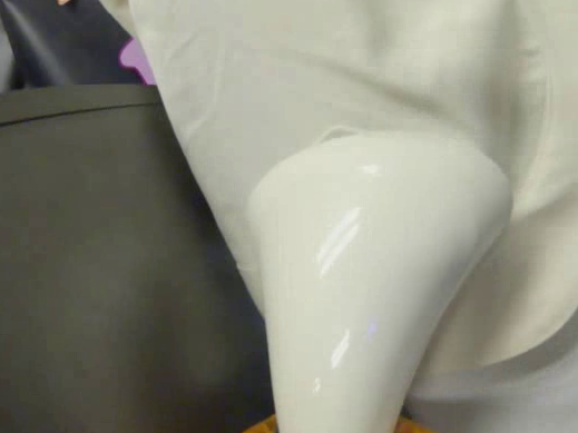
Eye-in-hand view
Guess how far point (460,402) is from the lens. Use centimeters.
16.1
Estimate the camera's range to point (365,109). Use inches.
6.7
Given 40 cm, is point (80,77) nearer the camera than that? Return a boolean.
False
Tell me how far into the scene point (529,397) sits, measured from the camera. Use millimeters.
148
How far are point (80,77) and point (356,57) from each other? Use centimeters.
65.5
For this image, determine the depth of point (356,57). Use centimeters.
16.6
